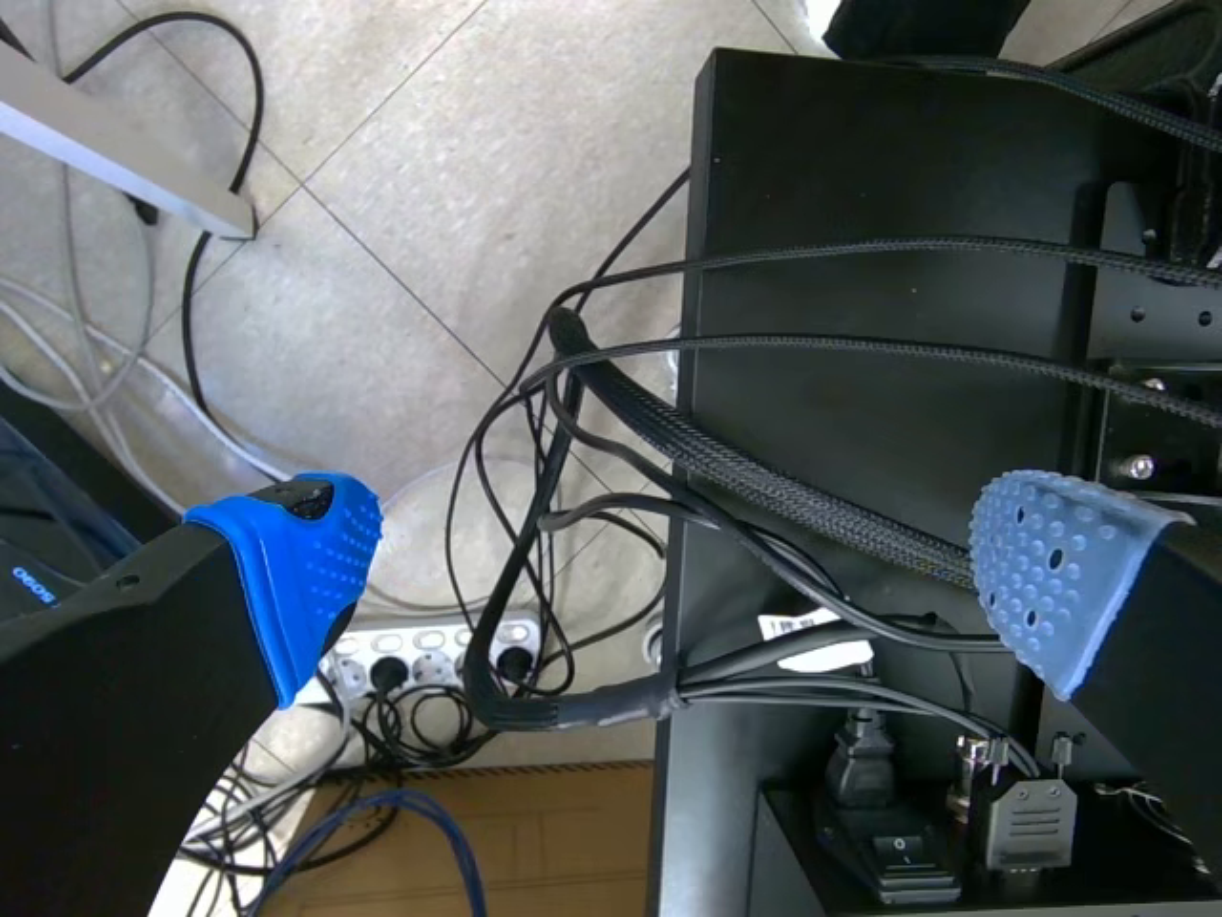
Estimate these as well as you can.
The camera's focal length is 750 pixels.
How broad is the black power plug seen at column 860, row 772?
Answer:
2.2 centimetres
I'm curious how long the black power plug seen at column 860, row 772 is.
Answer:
3.8 centimetres
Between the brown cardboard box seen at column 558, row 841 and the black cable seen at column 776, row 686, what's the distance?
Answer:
49.6 centimetres
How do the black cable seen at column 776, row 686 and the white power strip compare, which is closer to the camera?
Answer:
the black cable
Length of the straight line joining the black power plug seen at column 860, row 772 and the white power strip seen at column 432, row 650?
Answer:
54.8 centimetres
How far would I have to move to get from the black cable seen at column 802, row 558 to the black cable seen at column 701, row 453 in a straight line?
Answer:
5.4 centimetres
